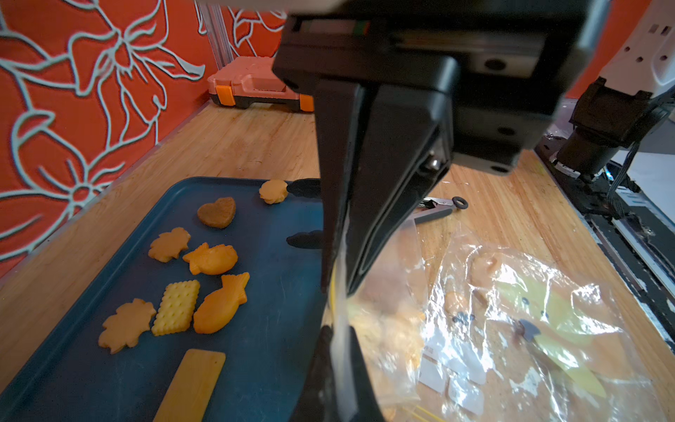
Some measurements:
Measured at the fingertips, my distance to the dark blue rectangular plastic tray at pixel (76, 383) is 26.6 centimetres.
